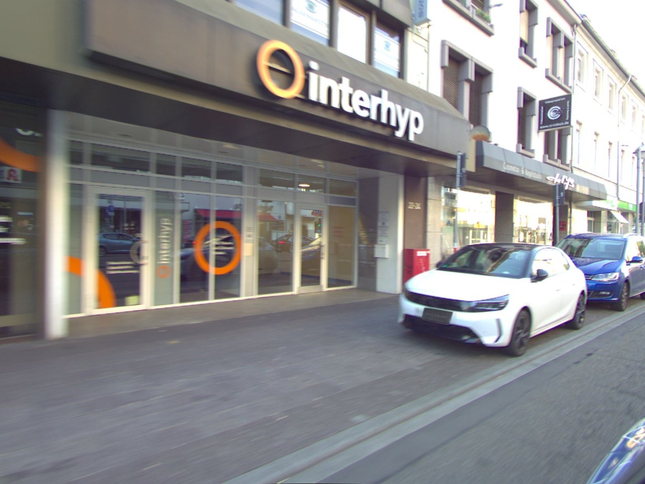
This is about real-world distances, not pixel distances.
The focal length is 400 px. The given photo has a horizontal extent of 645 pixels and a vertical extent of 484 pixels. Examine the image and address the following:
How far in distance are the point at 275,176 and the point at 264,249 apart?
346cm

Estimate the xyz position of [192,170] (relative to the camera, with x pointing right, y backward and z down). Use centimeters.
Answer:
(-309, -945, -164)

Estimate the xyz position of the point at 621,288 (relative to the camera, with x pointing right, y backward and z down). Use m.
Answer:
(6.39, -8.71, 0.96)

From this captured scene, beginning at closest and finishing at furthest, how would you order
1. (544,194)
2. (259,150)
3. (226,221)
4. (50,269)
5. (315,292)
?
(50,269) → (259,150) → (226,221) → (315,292) → (544,194)

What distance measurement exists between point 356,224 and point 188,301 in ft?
17.0

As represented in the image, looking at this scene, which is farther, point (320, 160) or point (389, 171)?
point (389, 171)

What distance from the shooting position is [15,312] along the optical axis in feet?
18.0

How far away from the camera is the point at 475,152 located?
9.69 metres

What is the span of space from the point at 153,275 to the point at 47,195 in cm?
271

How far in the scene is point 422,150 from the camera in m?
8.15

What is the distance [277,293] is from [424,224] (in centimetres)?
440

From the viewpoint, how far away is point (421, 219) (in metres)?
10.9

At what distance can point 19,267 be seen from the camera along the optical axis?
5.54 meters

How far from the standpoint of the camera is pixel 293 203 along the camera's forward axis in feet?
32.3

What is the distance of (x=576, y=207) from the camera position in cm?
1908

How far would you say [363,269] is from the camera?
37.2 ft

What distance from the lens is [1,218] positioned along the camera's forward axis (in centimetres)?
493

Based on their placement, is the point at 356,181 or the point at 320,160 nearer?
the point at 320,160

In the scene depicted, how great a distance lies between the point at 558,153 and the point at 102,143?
1761cm

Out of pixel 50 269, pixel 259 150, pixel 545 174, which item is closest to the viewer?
pixel 50 269

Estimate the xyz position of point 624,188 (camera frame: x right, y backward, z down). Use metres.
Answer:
(18.57, -25.01, -3.20)

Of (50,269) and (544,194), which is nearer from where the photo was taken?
(50,269)

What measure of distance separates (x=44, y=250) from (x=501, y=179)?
12036 millimetres
